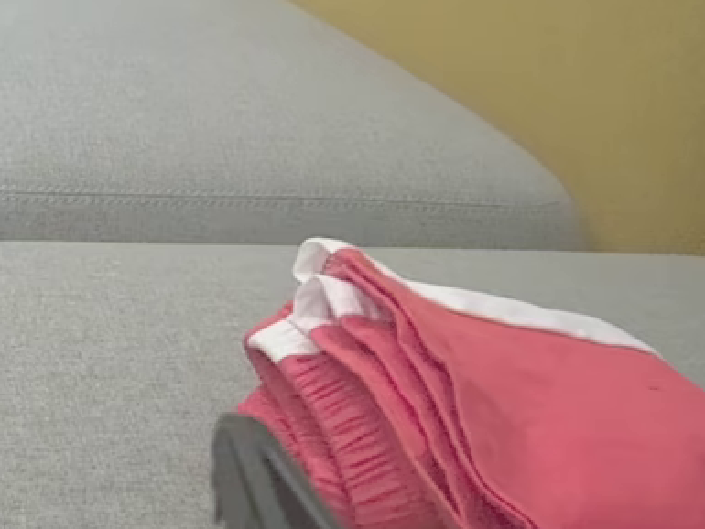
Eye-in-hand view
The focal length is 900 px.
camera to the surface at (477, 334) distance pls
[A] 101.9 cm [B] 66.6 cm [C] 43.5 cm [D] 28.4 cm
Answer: [D] 28.4 cm
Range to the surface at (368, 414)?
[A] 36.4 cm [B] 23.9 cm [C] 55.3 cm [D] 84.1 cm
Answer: [B] 23.9 cm
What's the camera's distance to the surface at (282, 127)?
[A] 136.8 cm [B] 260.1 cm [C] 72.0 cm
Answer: [C] 72.0 cm
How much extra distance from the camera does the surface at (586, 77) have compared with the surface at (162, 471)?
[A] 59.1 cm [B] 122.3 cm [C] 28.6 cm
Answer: [A] 59.1 cm
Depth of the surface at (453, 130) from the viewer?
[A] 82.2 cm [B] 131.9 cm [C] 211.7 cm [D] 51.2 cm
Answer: [A] 82.2 cm
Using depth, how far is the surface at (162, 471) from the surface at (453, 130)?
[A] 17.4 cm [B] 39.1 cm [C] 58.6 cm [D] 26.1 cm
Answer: [C] 58.6 cm
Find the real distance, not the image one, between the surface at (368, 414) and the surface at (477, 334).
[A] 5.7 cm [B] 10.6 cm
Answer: [A] 5.7 cm
